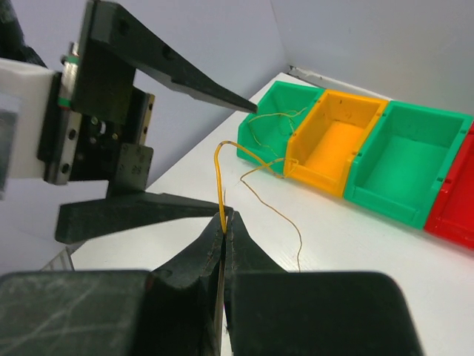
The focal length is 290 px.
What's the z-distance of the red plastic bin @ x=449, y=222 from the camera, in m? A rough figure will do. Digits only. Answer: 0.39
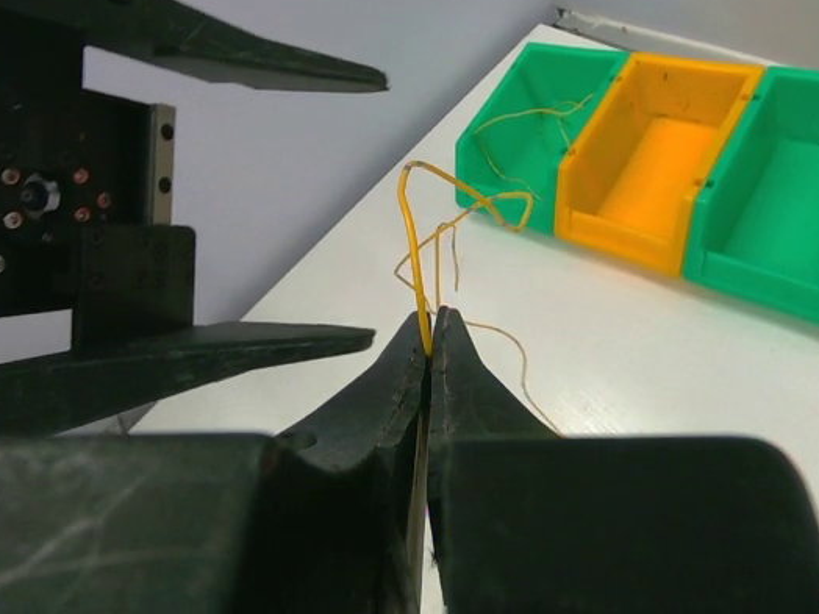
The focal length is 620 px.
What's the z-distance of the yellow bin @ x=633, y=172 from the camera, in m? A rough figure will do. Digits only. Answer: 0.59
